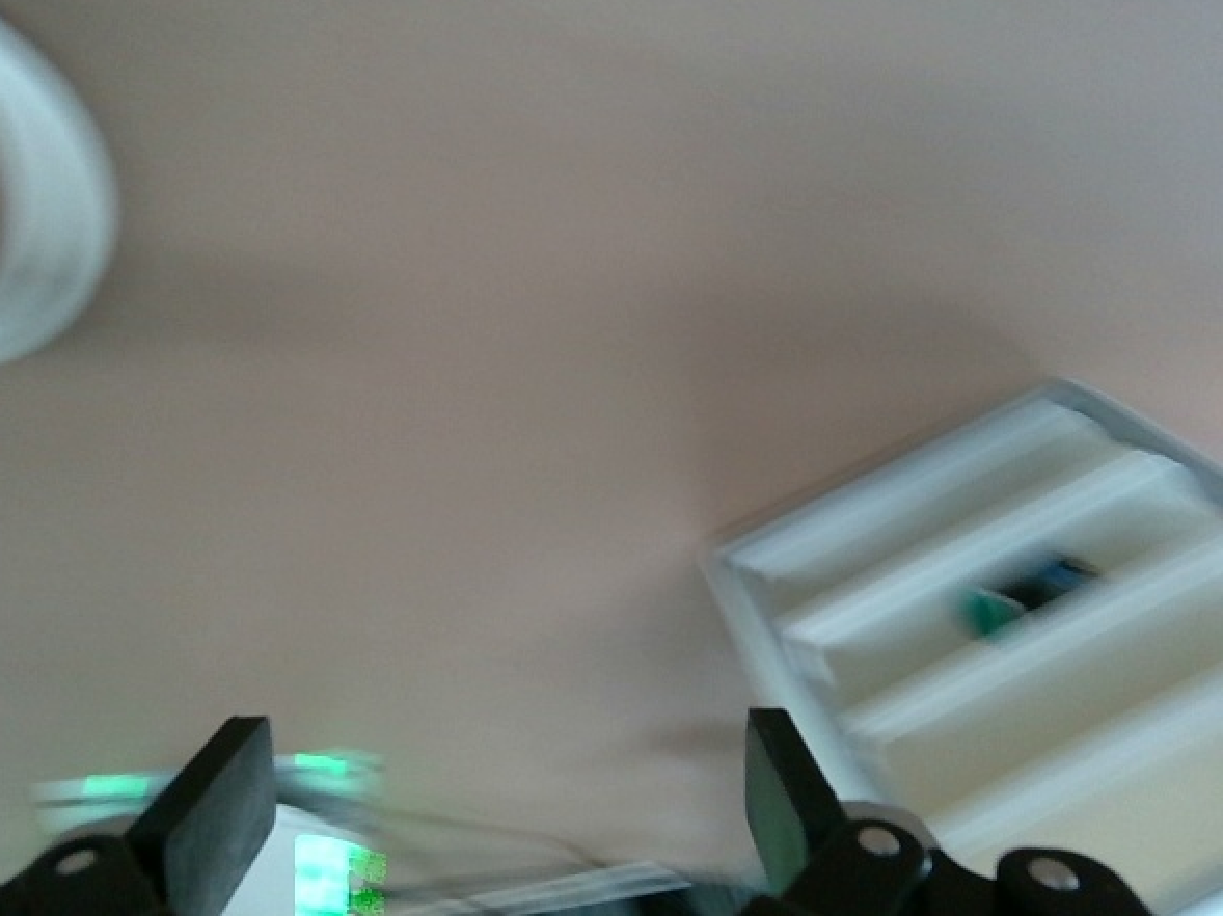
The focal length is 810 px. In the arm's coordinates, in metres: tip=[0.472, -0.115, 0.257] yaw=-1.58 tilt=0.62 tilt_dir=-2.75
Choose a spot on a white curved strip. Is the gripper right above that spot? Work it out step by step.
White curved strip: at (44, 142)
Spot straight below the gripper: (381, 225)
Offset right in the image ~ -0.123 m
Offset up in the image ~ 0.053 m
Image right, in the arm's axes = (cos(yaw), sin(yaw)) = (cos(-1.58), sin(-1.58)) = (-0.009, -1.000)
Image up, in the arm's axes = (-sin(yaw), cos(yaw)) = (1.000, -0.009)
Move = offset right * image right + offset up * image up = -0.123 * (-0.009, -1.000) + 0.053 * (1.000, -0.009) = (0.054, 0.123) m
Target = tip + move = (0.472, -0.115) + (0.054, 0.123) = (0.526, 0.008) m
Distance to move = sqrt(0.054**2 + 0.123**2) = 0.134 m
Lined up (within 0.02 m)? 0.134 >= 0.02, so no
